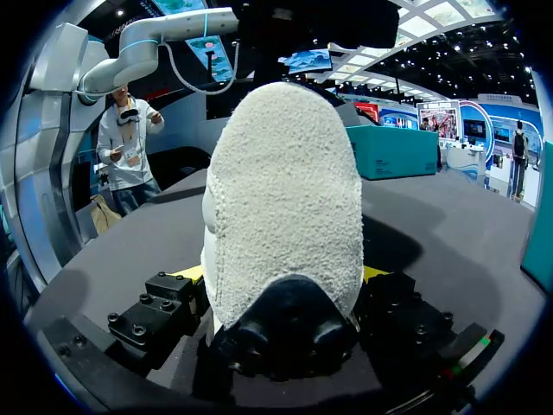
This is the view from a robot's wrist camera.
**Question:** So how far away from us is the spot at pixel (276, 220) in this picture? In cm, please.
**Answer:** 6.7 centimeters

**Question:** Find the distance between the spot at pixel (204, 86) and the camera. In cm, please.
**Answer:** 222.9 centimeters

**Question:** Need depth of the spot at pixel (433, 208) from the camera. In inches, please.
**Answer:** 9.1 inches

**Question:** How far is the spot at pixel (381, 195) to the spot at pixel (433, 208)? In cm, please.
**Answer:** 10.9 centimeters

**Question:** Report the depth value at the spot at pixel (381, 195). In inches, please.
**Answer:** 12.4 inches

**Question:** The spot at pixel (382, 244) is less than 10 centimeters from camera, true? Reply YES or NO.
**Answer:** NO

